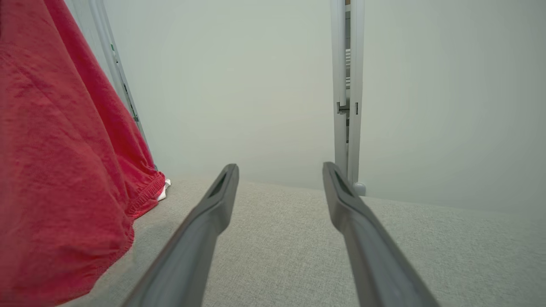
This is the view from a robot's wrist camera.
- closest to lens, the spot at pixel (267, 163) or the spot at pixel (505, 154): spot at pixel (505, 154)
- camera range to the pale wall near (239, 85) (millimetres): 759
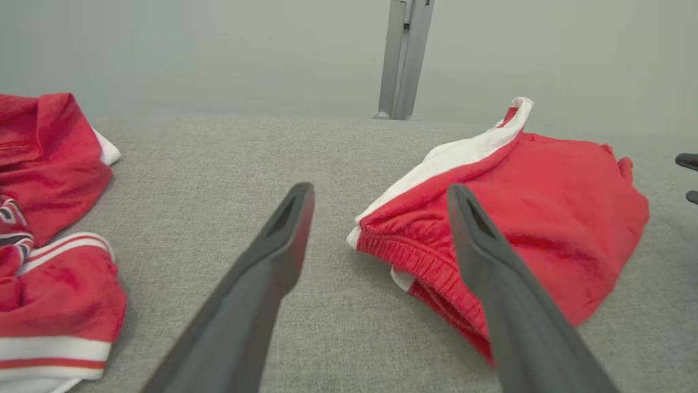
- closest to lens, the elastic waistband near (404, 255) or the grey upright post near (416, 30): elastic waistband
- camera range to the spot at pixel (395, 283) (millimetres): 207
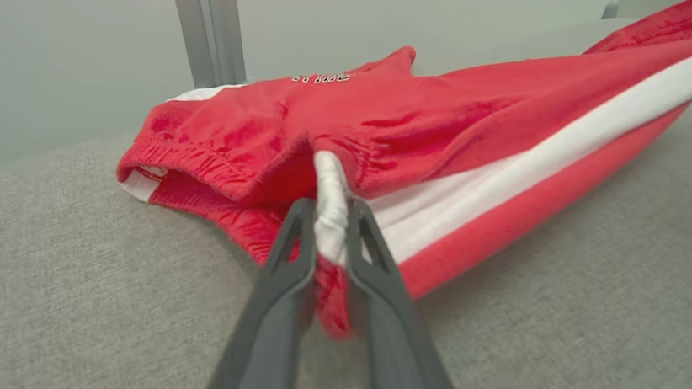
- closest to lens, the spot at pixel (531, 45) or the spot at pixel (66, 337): spot at pixel (66, 337)
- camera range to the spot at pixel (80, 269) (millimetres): 182
